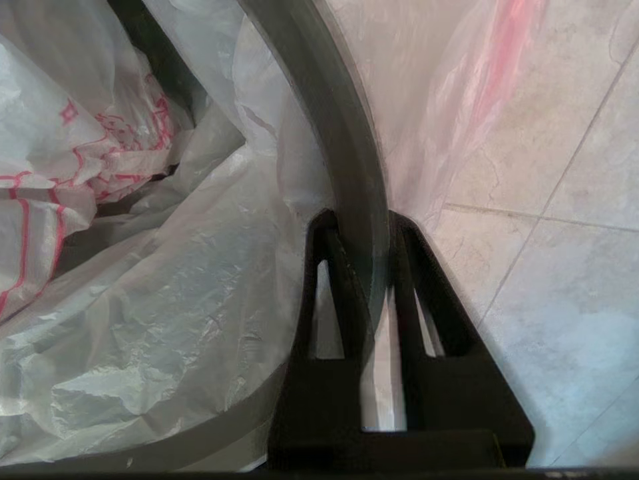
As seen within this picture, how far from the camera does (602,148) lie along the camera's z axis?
1.310ft

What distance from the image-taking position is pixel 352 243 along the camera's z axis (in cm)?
11.4

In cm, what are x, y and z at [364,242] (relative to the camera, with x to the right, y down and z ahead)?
(1.2, 0.1, 11.4)

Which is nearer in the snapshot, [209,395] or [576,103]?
[209,395]

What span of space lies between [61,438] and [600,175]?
0.478 metres

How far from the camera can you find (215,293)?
18.6cm

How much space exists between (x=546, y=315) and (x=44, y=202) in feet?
1.802

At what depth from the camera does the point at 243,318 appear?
180mm

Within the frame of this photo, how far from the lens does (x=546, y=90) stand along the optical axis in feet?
1.196

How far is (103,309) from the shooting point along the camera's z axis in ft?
0.624

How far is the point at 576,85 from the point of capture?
36.3cm

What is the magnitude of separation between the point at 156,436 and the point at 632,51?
17.34 inches

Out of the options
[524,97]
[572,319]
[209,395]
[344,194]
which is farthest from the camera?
[572,319]

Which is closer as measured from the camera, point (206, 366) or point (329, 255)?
point (329, 255)

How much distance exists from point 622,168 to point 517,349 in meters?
0.280

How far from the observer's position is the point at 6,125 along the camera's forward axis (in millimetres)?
172

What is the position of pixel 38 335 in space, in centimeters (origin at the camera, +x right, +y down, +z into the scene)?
(-11.9, 4.0, 18.6)

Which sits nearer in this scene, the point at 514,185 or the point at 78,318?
the point at 78,318

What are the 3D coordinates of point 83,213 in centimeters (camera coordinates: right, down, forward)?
(-11.6, -1.3, 21.4)

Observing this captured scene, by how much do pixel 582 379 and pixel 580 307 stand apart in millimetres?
172

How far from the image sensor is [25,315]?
0.187 meters

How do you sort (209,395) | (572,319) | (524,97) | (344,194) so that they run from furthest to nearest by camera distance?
(572,319) → (524,97) → (209,395) → (344,194)

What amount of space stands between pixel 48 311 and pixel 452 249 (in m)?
0.387
